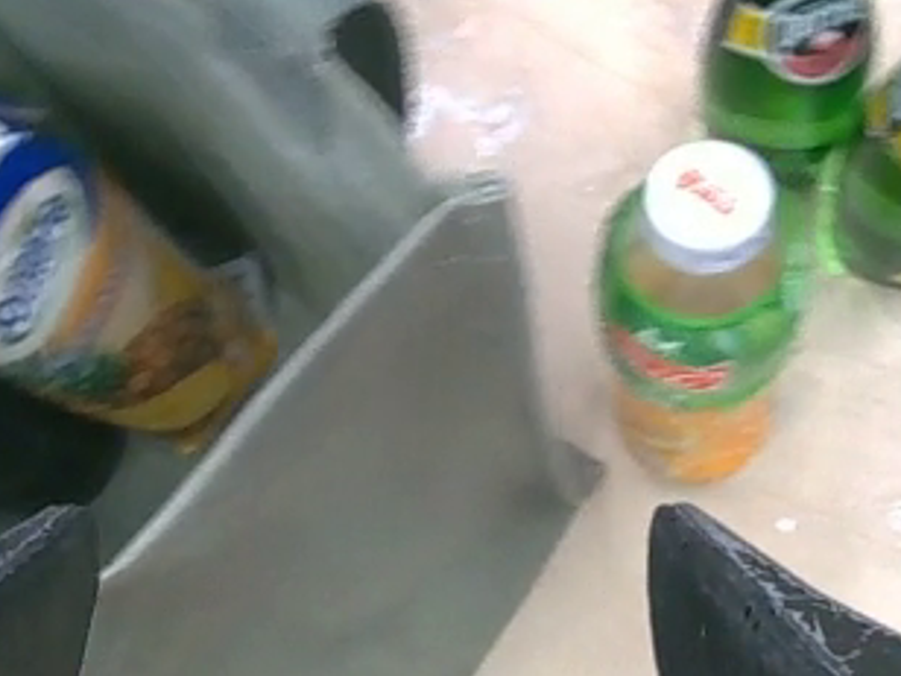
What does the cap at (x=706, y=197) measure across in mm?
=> 32
